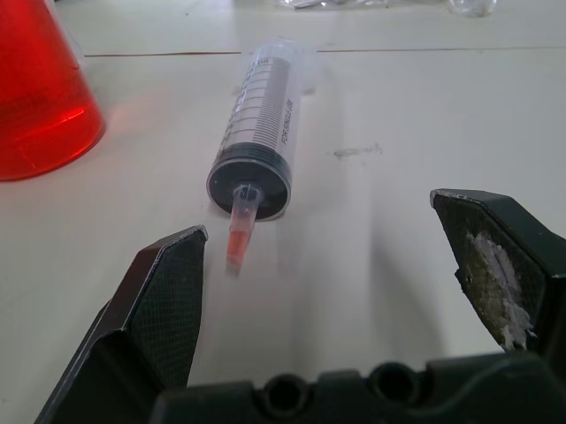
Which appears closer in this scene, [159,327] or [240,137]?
[159,327]

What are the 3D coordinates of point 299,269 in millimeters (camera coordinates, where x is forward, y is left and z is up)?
(124, -7, -20)

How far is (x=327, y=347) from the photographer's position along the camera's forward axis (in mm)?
105

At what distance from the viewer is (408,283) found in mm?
117

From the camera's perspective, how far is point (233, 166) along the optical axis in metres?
0.129

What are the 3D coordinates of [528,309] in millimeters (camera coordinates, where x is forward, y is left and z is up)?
(62, -44, -17)

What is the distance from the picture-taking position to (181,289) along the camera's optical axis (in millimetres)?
81

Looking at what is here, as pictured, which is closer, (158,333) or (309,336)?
(158,333)

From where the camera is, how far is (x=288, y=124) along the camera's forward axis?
0.163 metres

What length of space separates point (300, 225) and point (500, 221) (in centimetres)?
7.9

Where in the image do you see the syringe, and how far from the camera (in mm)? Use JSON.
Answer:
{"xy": [262, 118], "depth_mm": 152}

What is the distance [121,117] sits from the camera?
209mm

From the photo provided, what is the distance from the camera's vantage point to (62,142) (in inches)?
7.00

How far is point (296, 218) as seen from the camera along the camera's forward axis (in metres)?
0.142

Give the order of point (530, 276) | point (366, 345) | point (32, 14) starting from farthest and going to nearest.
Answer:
1. point (32, 14)
2. point (366, 345)
3. point (530, 276)

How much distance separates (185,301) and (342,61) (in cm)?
22.1

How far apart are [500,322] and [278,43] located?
0.698 feet

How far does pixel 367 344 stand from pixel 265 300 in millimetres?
35
